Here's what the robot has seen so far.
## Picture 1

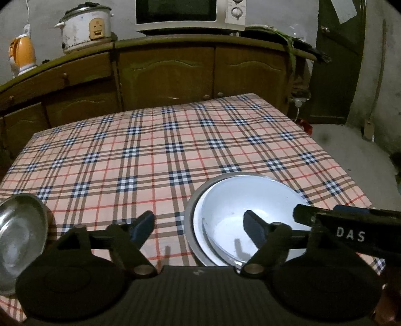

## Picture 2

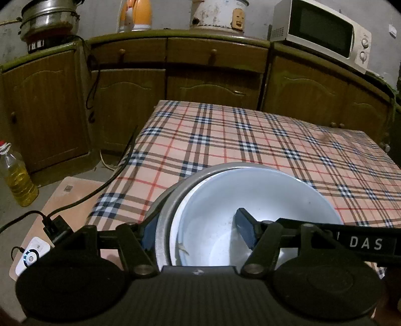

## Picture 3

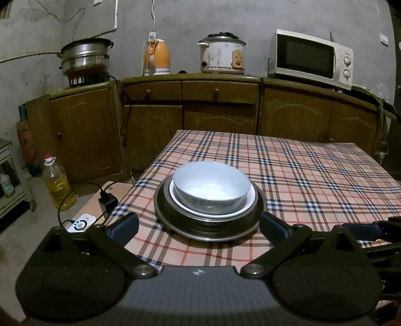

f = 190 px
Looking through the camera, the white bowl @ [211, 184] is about thirty-five centimetres away.
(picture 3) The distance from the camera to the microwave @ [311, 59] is seventy centimetres.
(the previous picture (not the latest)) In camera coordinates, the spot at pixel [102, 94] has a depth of seventy-one centimetres.
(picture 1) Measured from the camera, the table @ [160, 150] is forty-one centimetres away.
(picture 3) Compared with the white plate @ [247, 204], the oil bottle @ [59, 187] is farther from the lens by fifty-eight centimetres.
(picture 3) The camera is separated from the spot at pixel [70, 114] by eighty-three centimetres.
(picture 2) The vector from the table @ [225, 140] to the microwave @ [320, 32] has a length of seventy-one centimetres.
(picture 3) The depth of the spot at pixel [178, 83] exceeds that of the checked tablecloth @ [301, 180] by forty centimetres.
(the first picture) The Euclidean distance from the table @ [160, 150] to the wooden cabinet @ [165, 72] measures forty-one centimetres.
